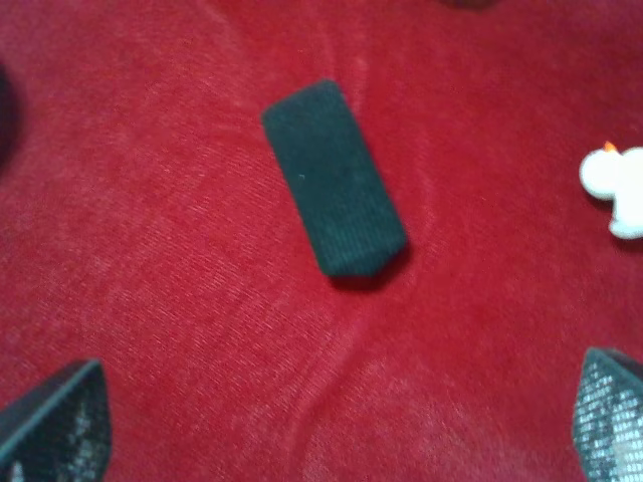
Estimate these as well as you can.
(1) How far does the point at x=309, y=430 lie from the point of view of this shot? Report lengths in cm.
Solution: 37.5 centimetres
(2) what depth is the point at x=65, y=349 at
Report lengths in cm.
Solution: 39.0 centimetres
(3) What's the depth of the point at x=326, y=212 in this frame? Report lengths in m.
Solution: 0.364 metres
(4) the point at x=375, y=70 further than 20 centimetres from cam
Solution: yep
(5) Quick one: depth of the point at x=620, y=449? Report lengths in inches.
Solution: 4.1 inches
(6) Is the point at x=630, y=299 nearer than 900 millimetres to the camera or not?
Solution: yep
